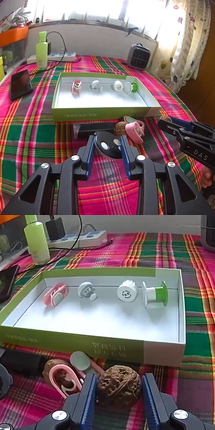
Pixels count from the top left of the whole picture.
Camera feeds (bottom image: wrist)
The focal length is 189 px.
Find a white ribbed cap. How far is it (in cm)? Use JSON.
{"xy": [127, 290], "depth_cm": 25.6}
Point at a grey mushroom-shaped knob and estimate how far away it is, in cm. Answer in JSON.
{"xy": [86, 290], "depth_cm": 27.7}
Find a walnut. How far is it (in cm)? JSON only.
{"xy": [118, 386], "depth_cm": 10.9}
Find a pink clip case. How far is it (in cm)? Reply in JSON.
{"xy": [56, 293], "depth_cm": 28.3}
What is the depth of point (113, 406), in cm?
11.1
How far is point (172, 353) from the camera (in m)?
0.169
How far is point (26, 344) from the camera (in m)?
0.224
